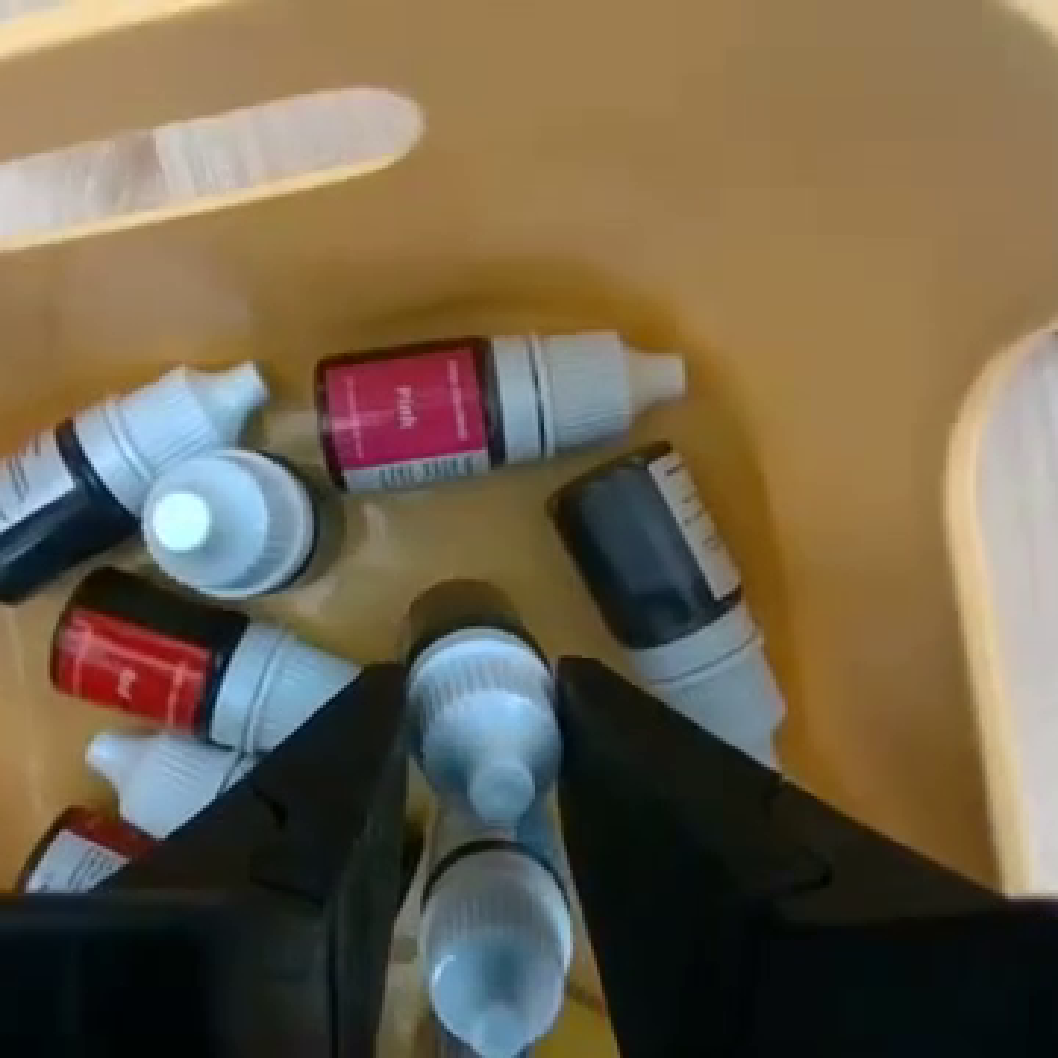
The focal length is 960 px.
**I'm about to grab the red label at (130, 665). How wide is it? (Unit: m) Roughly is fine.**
roughly 0.01m

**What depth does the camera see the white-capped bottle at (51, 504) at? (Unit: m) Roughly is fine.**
About 0.13m.

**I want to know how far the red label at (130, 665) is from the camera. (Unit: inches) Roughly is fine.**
About 5in from the camera.

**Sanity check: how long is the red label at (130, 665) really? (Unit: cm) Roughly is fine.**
2cm or so.

